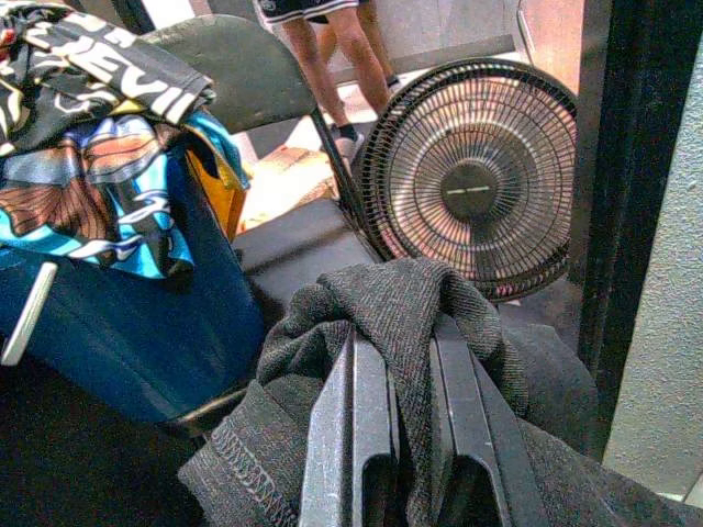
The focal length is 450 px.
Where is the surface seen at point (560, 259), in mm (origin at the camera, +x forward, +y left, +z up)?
(580, -276, -4)

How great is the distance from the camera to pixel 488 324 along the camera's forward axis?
4.17 inches

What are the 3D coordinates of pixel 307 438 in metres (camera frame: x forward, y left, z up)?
(0.089, 0.009, -0.037)

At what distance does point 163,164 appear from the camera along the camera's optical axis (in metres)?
0.37

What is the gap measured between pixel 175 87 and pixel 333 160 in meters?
0.34

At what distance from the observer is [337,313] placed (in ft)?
0.34

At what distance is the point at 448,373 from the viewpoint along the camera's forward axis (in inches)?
3.11

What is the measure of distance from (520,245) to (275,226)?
441 millimetres

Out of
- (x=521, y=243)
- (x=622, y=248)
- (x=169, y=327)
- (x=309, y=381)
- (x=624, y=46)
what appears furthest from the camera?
(x=521, y=243)

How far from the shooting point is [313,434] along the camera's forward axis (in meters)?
0.07

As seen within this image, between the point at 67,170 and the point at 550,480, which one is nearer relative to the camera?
the point at 550,480

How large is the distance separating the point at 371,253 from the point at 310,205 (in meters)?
0.23

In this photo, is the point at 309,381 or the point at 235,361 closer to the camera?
the point at 309,381

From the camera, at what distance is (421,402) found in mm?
78

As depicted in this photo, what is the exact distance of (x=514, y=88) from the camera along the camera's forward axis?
54.7 centimetres

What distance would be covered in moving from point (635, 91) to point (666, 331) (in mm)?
224

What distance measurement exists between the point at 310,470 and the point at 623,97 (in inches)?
12.20

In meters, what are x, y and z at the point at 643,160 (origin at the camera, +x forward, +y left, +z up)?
(0.290, -0.193, 0.063)

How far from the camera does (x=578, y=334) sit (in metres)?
0.48

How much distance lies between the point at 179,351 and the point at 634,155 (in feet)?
1.51

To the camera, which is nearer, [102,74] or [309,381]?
[309,381]

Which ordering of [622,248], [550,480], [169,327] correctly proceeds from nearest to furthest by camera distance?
1. [550,480]
2. [622,248]
3. [169,327]

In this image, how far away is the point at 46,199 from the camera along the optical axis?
0.34 m
